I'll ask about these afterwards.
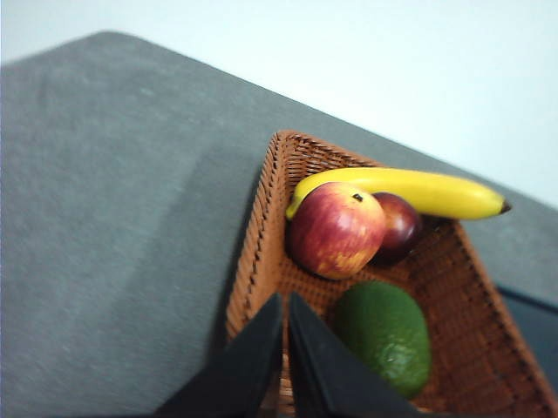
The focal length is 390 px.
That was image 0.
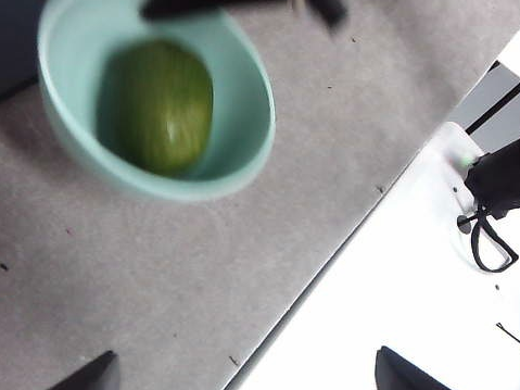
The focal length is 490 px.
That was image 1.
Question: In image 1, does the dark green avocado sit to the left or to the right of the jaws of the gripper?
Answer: Left

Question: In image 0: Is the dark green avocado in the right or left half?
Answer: Right

